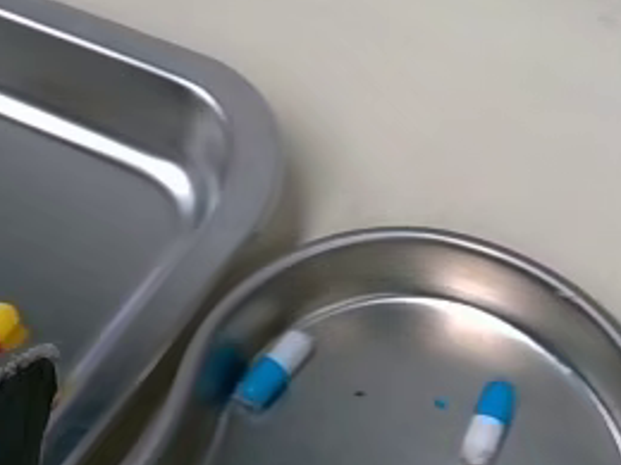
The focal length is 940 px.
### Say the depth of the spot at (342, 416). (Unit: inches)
Looks like 8.2in.

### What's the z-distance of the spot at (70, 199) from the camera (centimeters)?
The spot at (70, 199) sits about 26.1cm away.

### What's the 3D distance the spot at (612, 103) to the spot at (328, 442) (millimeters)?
Roughly 129mm.

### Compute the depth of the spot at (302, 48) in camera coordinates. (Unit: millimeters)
Roughly 287mm from the viewpoint.

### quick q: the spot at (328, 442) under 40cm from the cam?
yes

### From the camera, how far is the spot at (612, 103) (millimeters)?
263mm.

